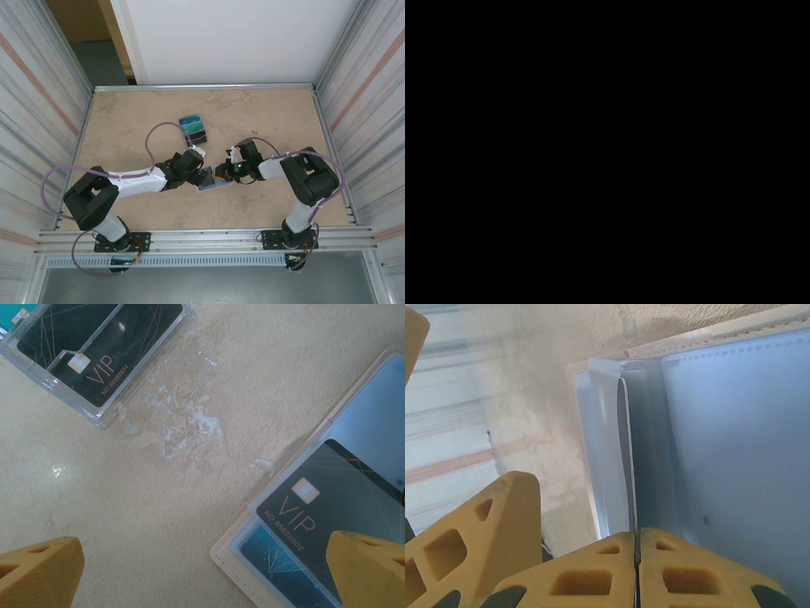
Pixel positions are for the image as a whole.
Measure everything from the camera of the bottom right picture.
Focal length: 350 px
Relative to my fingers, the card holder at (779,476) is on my right.
